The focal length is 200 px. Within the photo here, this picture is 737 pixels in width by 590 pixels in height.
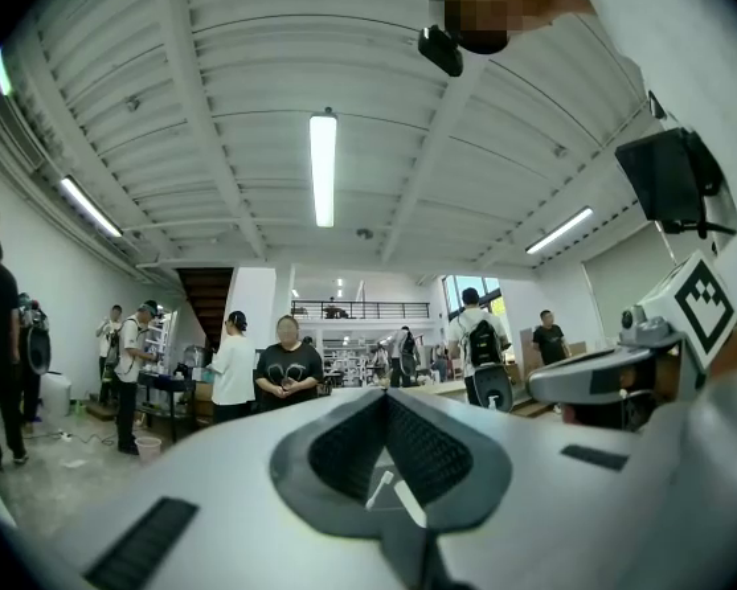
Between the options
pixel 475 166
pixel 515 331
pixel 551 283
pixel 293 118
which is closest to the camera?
pixel 293 118

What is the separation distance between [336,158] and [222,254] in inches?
85.09

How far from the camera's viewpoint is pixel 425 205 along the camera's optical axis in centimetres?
205.2

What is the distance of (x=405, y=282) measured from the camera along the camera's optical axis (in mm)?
3819

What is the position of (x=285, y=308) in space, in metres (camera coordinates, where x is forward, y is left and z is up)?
(2.521, 1.090, -0.181)

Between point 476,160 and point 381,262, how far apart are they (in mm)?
1818

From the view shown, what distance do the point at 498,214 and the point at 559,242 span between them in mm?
1639

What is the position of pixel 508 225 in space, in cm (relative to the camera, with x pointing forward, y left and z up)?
(229.3, -192.4, 97.3)

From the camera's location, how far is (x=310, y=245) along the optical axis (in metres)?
2.735

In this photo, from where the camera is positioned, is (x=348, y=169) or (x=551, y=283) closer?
(x=348, y=169)

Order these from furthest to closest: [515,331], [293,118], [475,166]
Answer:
[515,331] > [475,166] > [293,118]

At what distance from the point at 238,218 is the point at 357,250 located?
160.6 centimetres

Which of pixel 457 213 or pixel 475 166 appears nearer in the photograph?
pixel 475 166

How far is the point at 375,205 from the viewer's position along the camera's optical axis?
206.4 cm

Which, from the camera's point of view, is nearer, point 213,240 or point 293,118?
point 293,118

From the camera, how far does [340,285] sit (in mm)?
3742

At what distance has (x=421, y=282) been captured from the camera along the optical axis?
153.56 inches

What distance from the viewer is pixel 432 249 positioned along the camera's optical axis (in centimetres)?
288.9

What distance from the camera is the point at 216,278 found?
2.871 m

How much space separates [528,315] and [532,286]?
0.610 metres

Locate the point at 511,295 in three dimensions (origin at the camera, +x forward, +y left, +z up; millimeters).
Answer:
(3757, -3128, -15)

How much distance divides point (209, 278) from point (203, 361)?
1.444 m

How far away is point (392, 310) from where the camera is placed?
3.695 m
